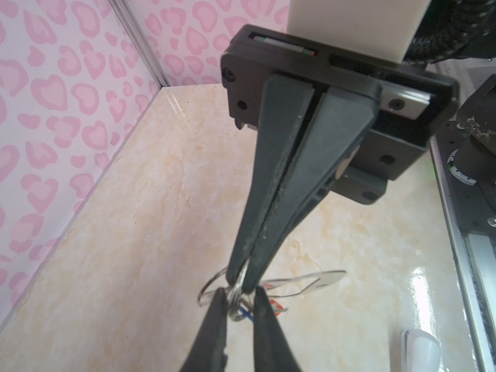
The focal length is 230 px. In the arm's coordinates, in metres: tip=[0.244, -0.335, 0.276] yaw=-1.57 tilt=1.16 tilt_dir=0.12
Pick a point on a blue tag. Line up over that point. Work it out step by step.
Blue tag: at (246, 313)
Spot straight below the gripper: (235, 301)
Error right in the picture ≈ 0.005 m
Error up in the picture ≈ -0.005 m
Picture right, in the arm's axes = (cos(yaw), sin(yaw)) = (cos(-1.57), sin(-1.57)) = (0.001, -1.000)
Picture up, in the arm's axes = (-sin(yaw), cos(yaw)) = (1.000, 0.001)
Move = error right · picture right + error up · picture up = 0.005 · (0.001, -1.000) + (-0.005) · (1.000, 0.001) = (-0.005, -0.005) m
Target = tip + move = (0.244, -0.335) + (-0.005, -0.005) = (0.239, -0.340) m
Length of the move = √((-0.005)² + (-0.005)²) = 0.007 m
Lined up before moving (within 0.02 m)? 0.007 < 0.02, so yes
